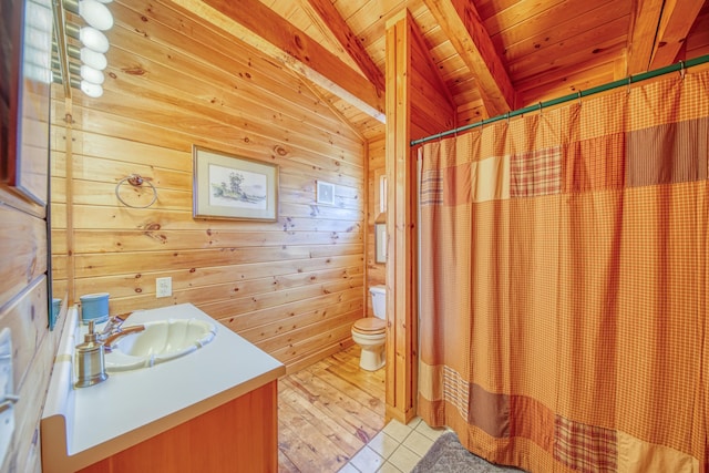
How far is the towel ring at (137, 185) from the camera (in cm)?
143.8
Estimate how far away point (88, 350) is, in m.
0.750
